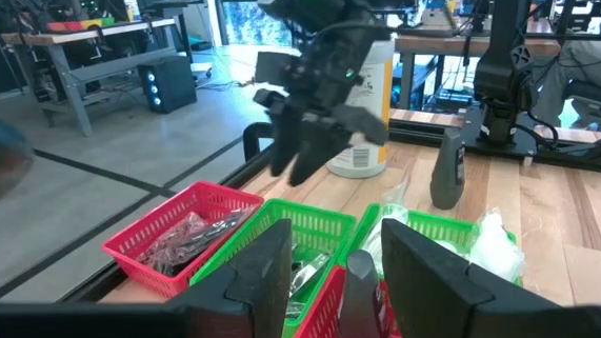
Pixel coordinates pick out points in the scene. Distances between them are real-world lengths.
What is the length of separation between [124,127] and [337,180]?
128.79 inches

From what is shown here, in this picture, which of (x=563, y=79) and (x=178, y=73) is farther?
(x=178, y=73)

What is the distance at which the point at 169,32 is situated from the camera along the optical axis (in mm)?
3888

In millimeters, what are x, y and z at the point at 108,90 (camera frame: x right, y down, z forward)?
(-2076, -856, 3739)

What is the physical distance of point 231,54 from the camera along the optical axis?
521.5 centimetres

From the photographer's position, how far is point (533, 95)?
0.544 meters

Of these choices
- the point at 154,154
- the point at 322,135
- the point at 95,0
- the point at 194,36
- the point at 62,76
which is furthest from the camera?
the point at 194,36

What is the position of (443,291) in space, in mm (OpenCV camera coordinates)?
(28, 24, 66)

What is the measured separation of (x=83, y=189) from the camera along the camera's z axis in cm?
232.3

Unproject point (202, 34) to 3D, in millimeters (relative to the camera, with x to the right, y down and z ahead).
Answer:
(-1461, -2014, 5136)

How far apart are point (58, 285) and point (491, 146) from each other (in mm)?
1815

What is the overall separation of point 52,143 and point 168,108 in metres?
1.077

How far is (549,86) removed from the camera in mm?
1919

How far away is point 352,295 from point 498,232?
6.29 inches

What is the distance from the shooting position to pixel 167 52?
12.465 ft

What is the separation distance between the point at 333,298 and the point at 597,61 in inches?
84.77

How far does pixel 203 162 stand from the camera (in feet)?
8.431

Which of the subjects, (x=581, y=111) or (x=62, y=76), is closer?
(x=581, y=111)

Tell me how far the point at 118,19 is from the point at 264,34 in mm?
2178

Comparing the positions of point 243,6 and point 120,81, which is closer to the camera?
point 120,81

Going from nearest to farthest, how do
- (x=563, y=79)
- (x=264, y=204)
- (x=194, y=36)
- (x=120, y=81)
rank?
(x=264, y=204) → (x=563, y=79) → (x=120, y=81) → (x=194, y=36)

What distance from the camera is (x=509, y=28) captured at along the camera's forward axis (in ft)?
1.646

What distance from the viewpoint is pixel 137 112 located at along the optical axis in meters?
3.694
